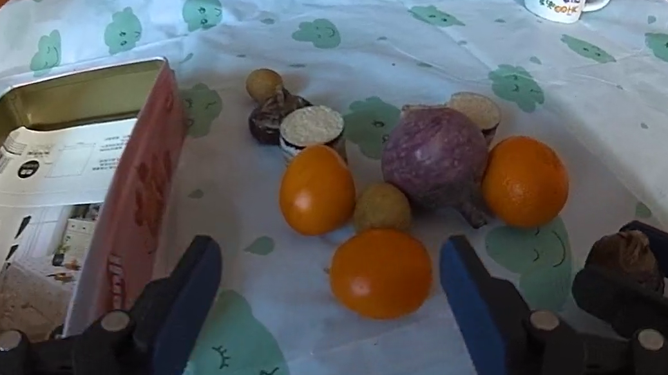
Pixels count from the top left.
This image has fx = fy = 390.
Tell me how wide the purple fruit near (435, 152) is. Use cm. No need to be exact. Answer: 5
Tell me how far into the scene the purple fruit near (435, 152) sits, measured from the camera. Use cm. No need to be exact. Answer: 16
